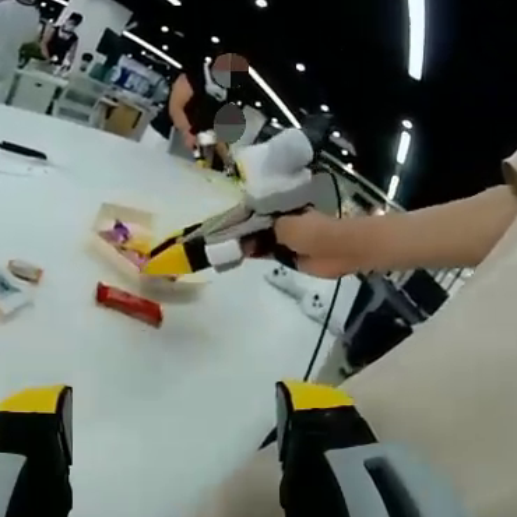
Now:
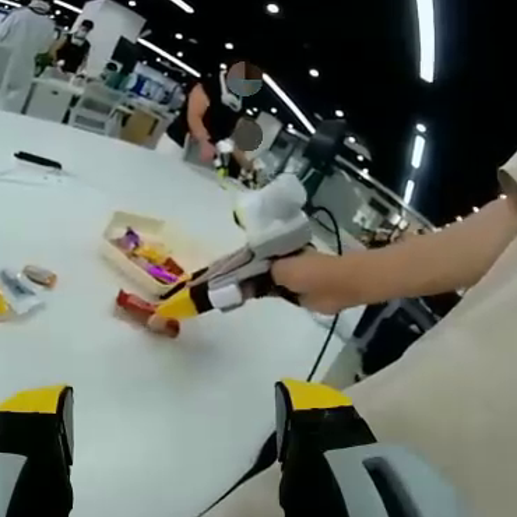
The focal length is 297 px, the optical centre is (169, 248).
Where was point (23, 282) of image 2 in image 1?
[7, 279]
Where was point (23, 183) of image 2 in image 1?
[6, 174]
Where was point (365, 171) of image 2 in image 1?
[349, 165]
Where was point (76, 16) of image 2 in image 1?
[61, 8]
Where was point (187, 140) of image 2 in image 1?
[173, 133]
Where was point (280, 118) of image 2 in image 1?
[264, 112]
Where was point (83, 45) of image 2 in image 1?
[70, 38]
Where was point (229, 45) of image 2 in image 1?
[215, 39]
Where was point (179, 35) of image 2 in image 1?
[165, 28]
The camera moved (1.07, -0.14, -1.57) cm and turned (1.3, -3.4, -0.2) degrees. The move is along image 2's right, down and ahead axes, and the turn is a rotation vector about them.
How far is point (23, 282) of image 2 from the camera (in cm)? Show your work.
Same point in image 1: (7, 279)
Lens distortion: too large to triangulate
Depth ≈ 30.0 cm
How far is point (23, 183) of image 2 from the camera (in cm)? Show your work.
Same point in image 1: (6, 174)
Lens distortion: too large to triangulate
Depth ≈ 50.5 cm
